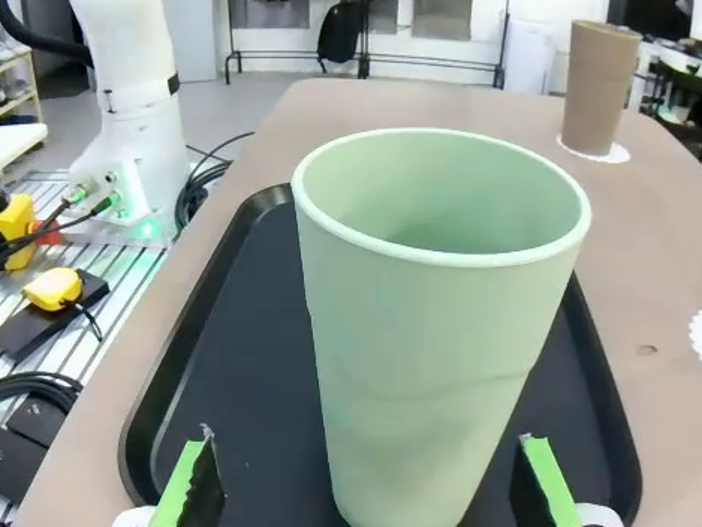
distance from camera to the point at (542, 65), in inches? 134.8 inches.
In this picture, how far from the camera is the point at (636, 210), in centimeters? 50.1 centimeters.
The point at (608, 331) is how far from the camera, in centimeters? 34.6 centimeters.
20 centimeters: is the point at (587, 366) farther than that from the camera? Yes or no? Yes.
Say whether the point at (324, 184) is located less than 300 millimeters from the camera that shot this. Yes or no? Yes.
